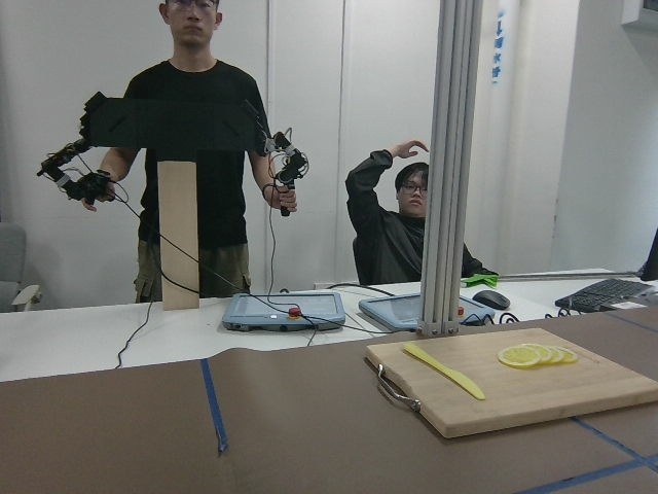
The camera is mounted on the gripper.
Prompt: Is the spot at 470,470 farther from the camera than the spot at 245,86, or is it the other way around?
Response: Farther: the spot at 245,86

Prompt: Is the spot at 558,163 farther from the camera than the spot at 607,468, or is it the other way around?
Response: Farther: the spot at 558,163

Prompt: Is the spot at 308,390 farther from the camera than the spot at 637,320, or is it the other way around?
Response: Farther: the spot at 637,320

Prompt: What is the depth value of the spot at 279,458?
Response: Depth: 48.3 cm.

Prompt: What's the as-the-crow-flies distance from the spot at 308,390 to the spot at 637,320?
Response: 70.7 cm

